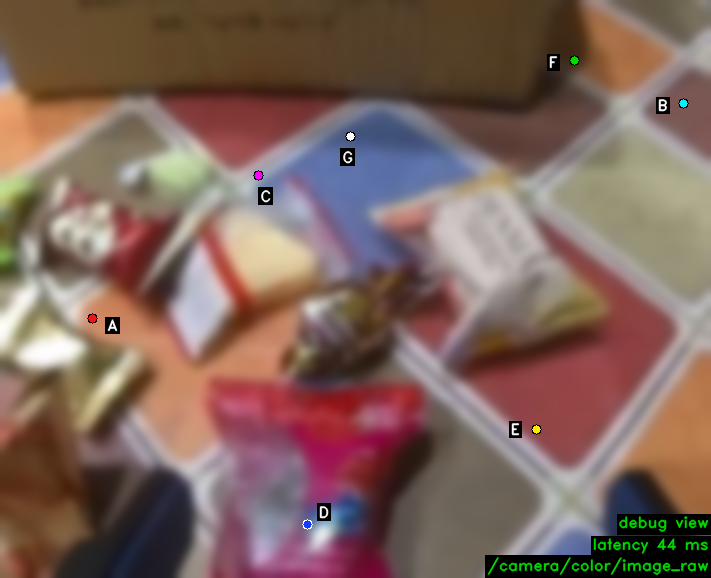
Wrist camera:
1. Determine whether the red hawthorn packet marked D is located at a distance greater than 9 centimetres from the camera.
yes
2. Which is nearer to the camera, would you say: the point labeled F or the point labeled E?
the point labeled E
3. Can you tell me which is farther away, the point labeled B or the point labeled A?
the point labeled B
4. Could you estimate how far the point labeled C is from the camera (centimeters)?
22.2 centimetres
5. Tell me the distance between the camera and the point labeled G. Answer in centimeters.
23.3 centimetres
